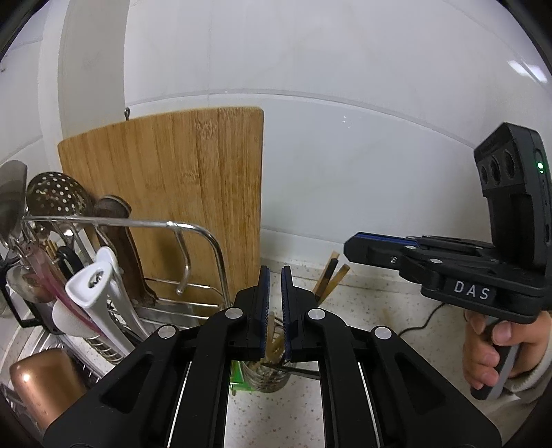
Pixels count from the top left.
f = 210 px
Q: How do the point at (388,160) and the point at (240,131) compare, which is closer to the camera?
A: The point at (240,131).
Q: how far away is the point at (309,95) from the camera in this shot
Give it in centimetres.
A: About 31.4 cm.
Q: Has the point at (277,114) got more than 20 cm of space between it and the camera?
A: Yes.
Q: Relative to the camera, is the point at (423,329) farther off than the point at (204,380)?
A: Yes.
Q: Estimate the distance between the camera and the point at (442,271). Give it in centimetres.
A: About 7.5 cm.
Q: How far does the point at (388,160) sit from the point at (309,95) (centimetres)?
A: About 18.5 cm.
